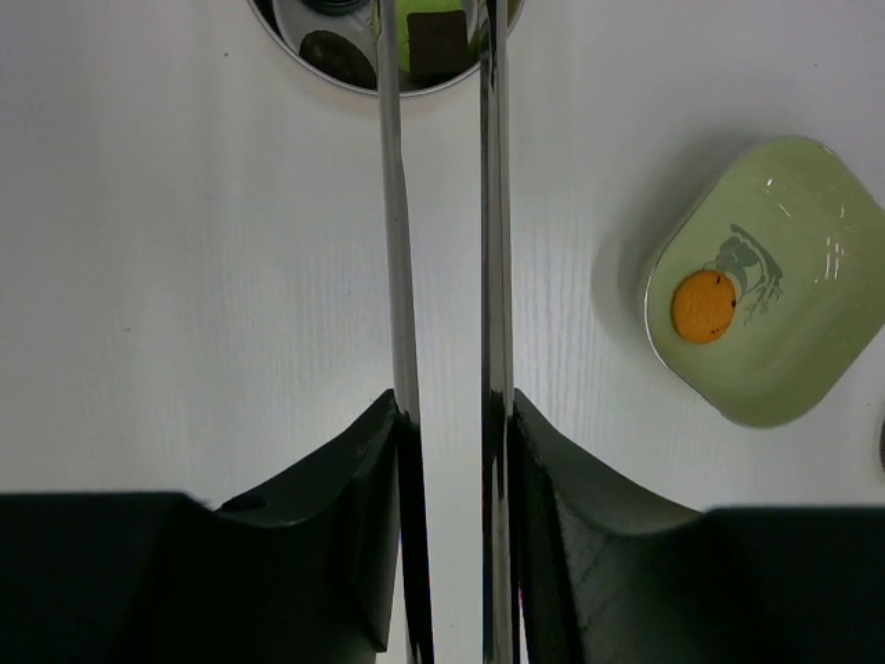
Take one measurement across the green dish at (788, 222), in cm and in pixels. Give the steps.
Physical span: about 13.2 cm
Edge pixels: (692, 209), (859, 353)
Apparent span = sqrt((859 - 692)^2 + (353 - 209)^2) = 221 px
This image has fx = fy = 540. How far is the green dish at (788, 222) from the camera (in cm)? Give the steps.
Distance = focal length * physical span / apparent span = 540 * 13.2 / 221 = 32.3 cm
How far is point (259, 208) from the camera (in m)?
0.273
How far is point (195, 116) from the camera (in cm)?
25.9
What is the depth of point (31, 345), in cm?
26.6
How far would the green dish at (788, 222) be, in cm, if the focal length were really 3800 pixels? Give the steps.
Distance = focal length * physical span / apparent span = 3800 * 13.2 / 221 = 227.0 cm
